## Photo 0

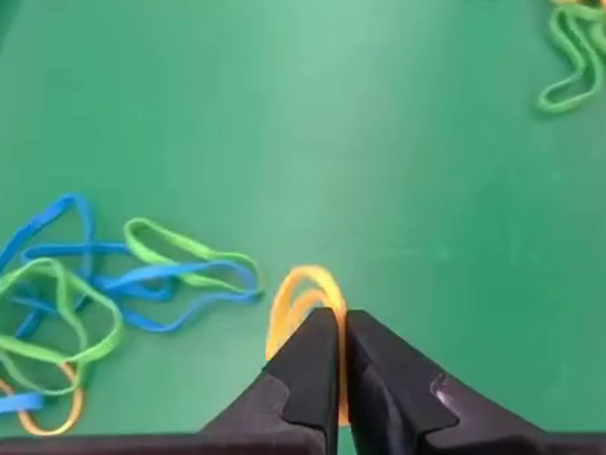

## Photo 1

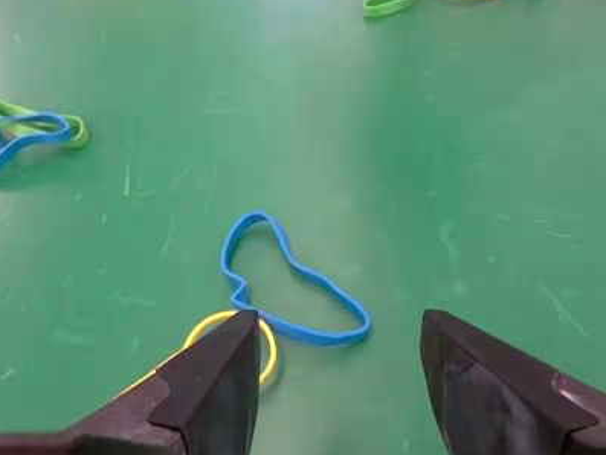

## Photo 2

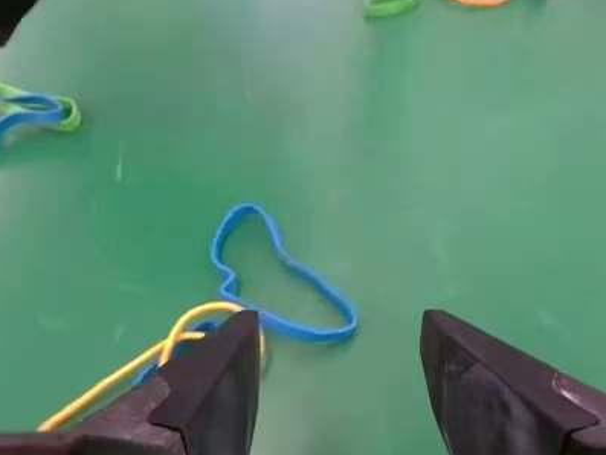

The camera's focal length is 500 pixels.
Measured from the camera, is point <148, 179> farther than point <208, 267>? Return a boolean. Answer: True
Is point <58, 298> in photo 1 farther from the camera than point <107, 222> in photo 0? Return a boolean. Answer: False
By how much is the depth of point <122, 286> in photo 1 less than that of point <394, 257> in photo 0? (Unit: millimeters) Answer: 51mm
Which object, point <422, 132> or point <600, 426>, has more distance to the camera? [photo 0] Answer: Point <422, 132>
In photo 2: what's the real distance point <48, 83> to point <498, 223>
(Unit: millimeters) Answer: Approximately 250mm
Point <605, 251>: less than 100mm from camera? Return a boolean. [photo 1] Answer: False
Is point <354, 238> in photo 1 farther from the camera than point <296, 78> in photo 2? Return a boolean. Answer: False
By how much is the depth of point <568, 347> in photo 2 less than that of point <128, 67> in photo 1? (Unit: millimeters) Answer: 135mm
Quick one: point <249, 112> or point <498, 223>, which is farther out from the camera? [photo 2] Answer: Point <249, 112>
